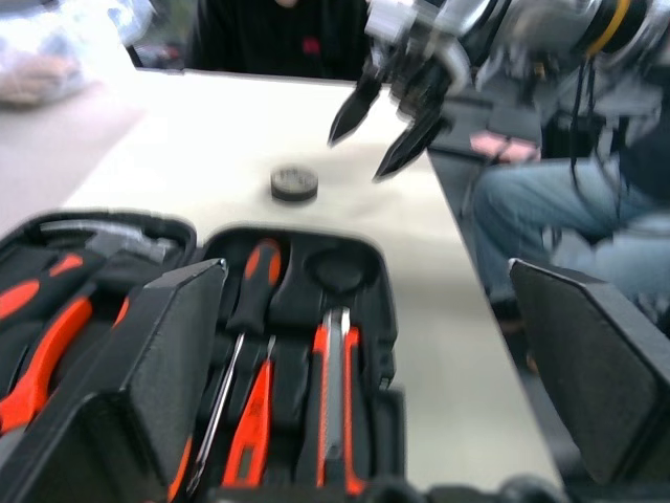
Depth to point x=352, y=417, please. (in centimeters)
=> 22.7 centimeters
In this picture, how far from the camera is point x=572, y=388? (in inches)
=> 3.0 inches
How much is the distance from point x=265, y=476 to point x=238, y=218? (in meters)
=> 0.245 meters
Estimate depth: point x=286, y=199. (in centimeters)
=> 42.3 centimeters
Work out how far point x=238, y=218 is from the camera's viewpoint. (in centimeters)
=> 39.3 centimeters
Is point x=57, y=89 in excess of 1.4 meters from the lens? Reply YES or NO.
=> NO
